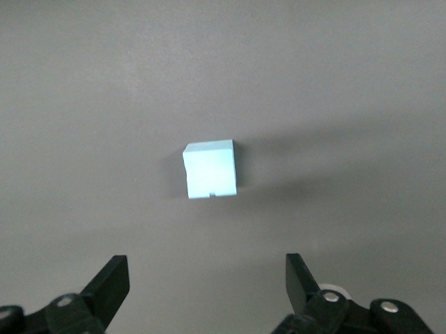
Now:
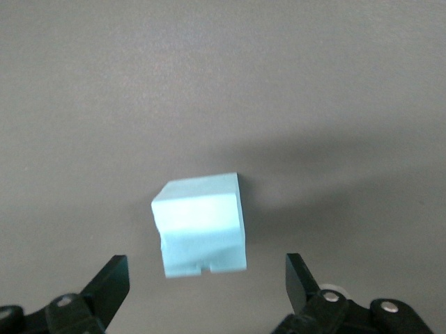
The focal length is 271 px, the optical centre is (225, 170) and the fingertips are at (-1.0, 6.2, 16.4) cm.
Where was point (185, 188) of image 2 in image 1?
[201, 147]
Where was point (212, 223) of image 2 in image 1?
[218, 166]
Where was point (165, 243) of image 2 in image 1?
[190, 177]
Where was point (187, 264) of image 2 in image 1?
[202, 191]
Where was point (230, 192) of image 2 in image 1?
[228, 148]
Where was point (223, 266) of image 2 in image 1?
[223, 193]
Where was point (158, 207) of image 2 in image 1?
[187, 155]
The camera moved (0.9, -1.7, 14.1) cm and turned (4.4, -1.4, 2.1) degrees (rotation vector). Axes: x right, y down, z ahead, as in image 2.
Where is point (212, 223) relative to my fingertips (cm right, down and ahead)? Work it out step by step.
Same point in image 1: (218, 166)
Lens distortion: small
Without the rotation = (218, 166) rotated by (-4.4, 1.4, -2.1) degrees = (225, 187)
Parallax in y = 187 − 223 = -36 px
Pixels from centre = 187 − 170 = 17 px
Depth = (focal length × move down − pixels from centre × move ahead) / parallax = (271 × (-1.7) − 17 × 14.1) / (-36) = (-460.7 − 239.7) / (-36) = -700.4 / (-36) = 19.5 cm
Right of the camera = (x − centre x) × depth / focal length = (212 − 225) × 19.5 / 271 = -0.9 cm
Down from the camera = (y − centre y) × depth / focal length = (223 − 170) × 19.5 / 271 = 3.8 cm
Offset = (right, down, depth) − fingertips = (-0.9, 3.8, 19.5) − (-1.0, 6.2, 16.4) = (0.1, -2.4, 3.1) cm
If I closed now, would that point be between the fingertips? no
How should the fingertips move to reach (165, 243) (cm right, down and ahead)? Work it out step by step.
Same point in image 1: (190, 177)
Lens distortion: small
Without the rotation = (190, 177) rotated by (-4.4, 1.4, -2.1) degrees = (197, 199)
Parallax in y = 199 − 243 = -44 px
Pixels from centre = 199 − 170 = 29 px
Depth = (focal length × move down − pixels from centre × move ahead) / parallax = (271 × (-1.7) − 29 × 14.1) / (-44) = (-460.7 − 408.9) / (-44) = -869.6 / (-44) = 19.8 cm
Right of the camera = (x − centre x) × depth / focal length = (165 − 225) × 19.8 / 271 = -4.4 cm
Down from the camera = (y − centre y) × depth / focal length = (243 − 170) × 19.8 / 271 = 5.3 cm
Offset = (right, down, depth) − fingertips = (-4.4, 5.3, 19.8) − (-1.0, 6.2, 16.4) = (-3.4, -0.9, 3.4) cm
If I closed now, would that point be between the fingertips? no
